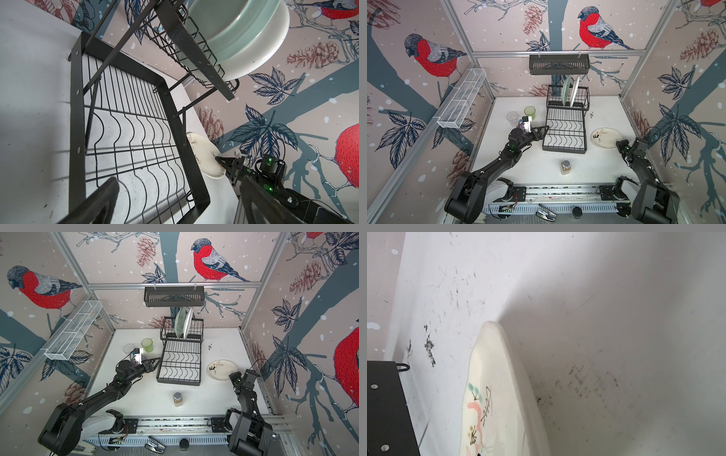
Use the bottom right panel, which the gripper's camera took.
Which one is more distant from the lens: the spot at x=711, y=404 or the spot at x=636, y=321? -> spot at x=636, y=321
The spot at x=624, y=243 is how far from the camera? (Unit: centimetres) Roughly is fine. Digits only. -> 13
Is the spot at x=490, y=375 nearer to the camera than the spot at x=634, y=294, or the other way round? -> spot at x=634, y=294
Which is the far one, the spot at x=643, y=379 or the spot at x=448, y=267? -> spot at x=448, y=267
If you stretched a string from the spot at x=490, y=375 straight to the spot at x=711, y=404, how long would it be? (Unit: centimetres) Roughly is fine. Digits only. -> 15
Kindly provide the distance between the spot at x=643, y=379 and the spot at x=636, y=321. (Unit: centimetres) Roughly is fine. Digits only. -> 3
